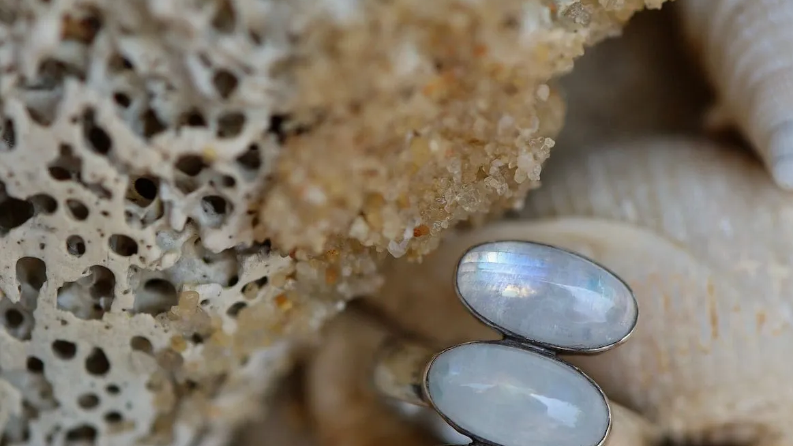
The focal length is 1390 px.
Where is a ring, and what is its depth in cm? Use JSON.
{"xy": [515, 402], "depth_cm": 7.8}
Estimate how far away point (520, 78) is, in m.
0.073
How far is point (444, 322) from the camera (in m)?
0.094
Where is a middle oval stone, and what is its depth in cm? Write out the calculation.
Pixel: (517, 399)
Edge pixels: (426, 372), (609, 427)
Size in pixels = √((609 − 426)² + (427 − 372)²) = 191 px
Real size ≈ 1.1 cm
Distance = focal length × real size / size in pixels = 1390 × 1.1 / 191 = 8.0 cm
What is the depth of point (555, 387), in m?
0.078
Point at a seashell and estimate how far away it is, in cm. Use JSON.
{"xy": [689, 348], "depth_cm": 8.9}
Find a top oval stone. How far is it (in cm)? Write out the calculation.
Pixel: (545, 295)
Edge pixels: (457, 268), (635, 324)
Size in pixels = √((635 − 457)² + (324 − 268)²) = 187 px
Real size ≈ 1.0 cm
Distance = focal length × real size / size in pixels = 1390 × 1.0 / 187 = 7.4 cm
